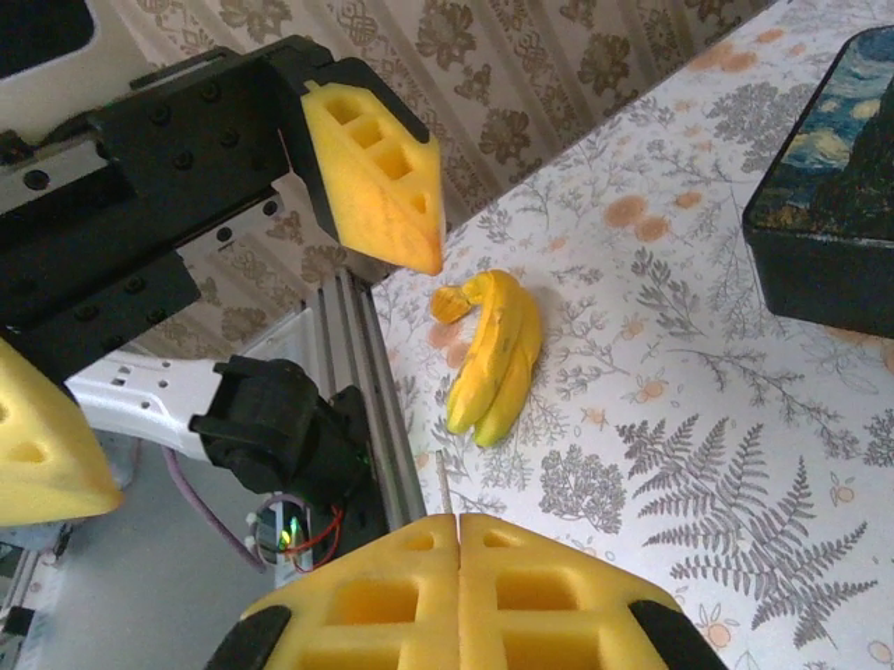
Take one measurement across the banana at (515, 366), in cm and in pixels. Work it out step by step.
True size ~ 12.4 cm
Endpoints: (488, 446), (537, 307)
Size in pixels = sqrt((537 - 488)**2 + (446 - 307)**2) = 147 px
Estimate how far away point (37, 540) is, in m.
0.685
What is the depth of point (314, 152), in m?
0.174
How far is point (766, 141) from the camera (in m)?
0.459
